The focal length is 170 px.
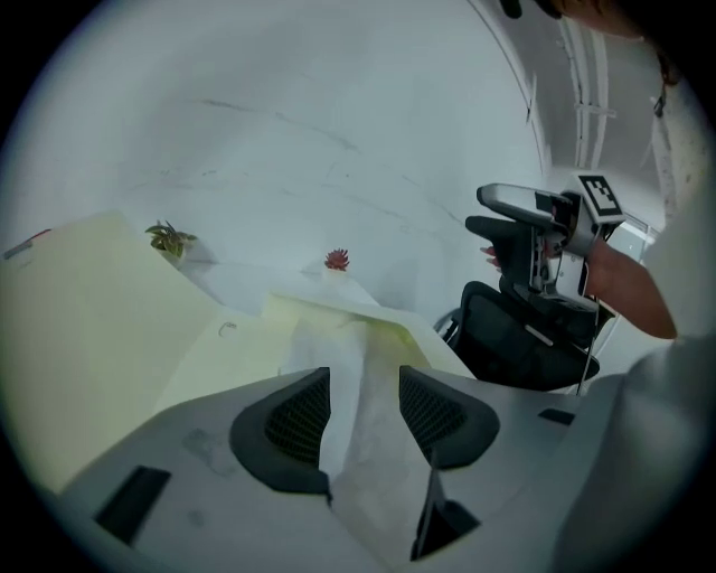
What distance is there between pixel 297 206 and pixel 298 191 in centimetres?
3.0

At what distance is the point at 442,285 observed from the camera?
2.490 ft

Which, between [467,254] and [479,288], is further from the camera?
[467,254]

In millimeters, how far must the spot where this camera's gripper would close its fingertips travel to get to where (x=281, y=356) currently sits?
113

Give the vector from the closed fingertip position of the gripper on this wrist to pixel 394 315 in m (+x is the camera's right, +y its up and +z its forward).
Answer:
(0.038, 0.013, 0.115)

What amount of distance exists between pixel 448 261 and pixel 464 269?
20.5cm

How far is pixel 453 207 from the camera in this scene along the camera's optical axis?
21.78 inches

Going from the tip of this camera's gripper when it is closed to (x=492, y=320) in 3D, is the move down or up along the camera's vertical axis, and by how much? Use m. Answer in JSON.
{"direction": "down", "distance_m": 0.058}

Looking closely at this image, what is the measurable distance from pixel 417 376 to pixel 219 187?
0.396 m

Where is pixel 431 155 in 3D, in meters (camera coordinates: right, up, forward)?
(0.208, 0.385, 0.404)

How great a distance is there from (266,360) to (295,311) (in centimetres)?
7.2

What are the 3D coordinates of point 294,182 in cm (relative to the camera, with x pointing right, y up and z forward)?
(-13.2, 20.6, 29.5)

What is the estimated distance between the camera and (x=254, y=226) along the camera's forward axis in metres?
0.297

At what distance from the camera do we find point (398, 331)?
0.673 feet

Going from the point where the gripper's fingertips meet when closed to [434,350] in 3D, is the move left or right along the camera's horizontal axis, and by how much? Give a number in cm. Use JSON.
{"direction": "right", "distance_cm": 7.5}

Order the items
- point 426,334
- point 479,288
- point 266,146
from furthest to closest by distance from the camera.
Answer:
point 479,288 > point 266,146 > point 426,334

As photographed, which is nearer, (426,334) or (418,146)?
(426,334)

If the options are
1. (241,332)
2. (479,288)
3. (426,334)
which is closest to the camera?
(241,332)

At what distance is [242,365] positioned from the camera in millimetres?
139

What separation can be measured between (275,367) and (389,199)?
1.449 feet

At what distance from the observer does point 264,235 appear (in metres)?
0.316

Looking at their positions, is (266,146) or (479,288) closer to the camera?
(266,146)

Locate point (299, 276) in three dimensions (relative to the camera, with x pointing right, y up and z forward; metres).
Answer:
(-0.140, 0.019, 0.372)

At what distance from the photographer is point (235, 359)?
141mm

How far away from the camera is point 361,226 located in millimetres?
418

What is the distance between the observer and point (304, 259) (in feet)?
1.267

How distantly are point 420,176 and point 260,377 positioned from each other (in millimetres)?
564
